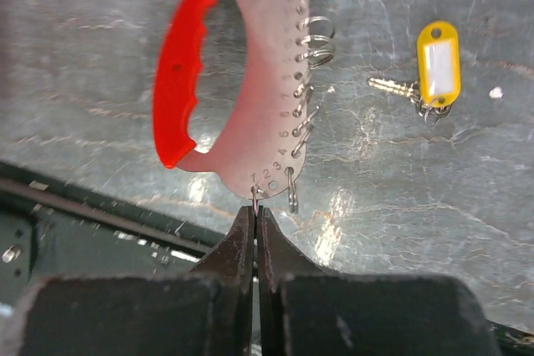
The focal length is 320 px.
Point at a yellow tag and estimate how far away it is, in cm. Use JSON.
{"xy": [437, 45], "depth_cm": 18.8}
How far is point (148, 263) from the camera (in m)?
0.27
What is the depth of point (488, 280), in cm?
22.9
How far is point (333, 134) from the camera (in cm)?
21.5
